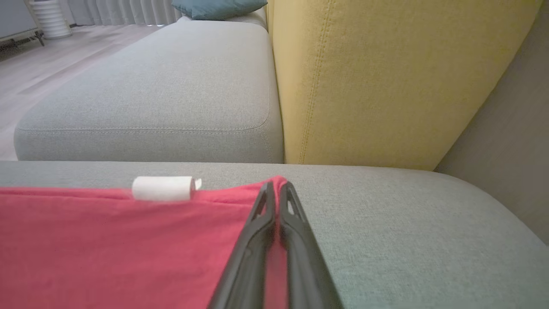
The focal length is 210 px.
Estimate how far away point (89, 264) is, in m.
0.15
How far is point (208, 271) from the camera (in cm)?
14.9
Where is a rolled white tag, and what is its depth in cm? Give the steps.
Position in the image: (162, 188)
Edges: (166, 176), (166, 201)
Size in pixels = 201 - 176 = 25 px
Real size ~ 2.4 cm
Distance = focal length * real size / size in pixels = 210 * 2.4 / 25 = 20.2 cm
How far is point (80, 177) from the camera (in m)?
0.25
